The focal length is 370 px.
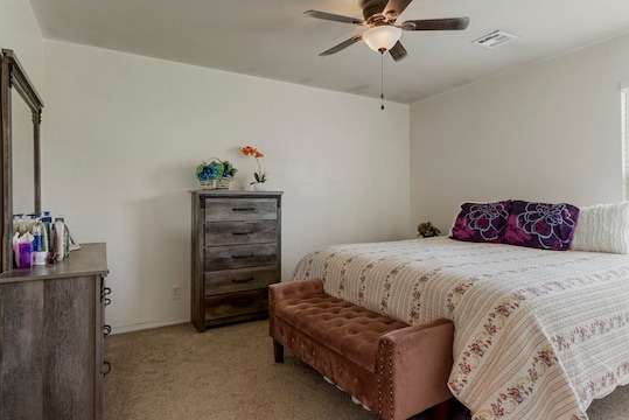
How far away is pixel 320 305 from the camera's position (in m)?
2.41

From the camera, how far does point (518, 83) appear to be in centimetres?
357

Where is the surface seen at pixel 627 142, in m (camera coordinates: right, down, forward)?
(2.55, -0.55, 2.85)

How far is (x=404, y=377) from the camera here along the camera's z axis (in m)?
1.59

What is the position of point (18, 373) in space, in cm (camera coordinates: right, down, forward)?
(-126, 70, 165)

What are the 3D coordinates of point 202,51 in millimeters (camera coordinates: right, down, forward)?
(-979, -1393, 3244)

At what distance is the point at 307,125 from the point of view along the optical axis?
4.20 m

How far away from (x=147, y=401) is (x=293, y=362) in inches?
36.3

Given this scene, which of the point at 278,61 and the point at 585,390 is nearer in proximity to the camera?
the point at 585,390

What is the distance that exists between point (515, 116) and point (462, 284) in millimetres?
2624

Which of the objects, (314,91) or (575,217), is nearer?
(575,217)

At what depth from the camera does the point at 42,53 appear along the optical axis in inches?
117

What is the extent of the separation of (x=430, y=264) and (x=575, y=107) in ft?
7.44

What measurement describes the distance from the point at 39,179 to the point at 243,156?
66.4 inches

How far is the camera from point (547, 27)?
8.87ft

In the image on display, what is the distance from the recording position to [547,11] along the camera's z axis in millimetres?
2458

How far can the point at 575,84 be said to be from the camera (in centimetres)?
312

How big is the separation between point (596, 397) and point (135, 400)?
7.73 ft

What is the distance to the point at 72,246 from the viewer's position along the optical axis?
8.64 ft

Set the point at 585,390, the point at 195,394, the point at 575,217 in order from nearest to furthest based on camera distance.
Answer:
the point at 585,390 < the point at 195,394 < the point at 575,217

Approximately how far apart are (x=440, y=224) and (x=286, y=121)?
2238mm

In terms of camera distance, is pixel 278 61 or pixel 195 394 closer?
pixel 195 394

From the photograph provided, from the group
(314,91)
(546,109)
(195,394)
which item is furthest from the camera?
(314,91)
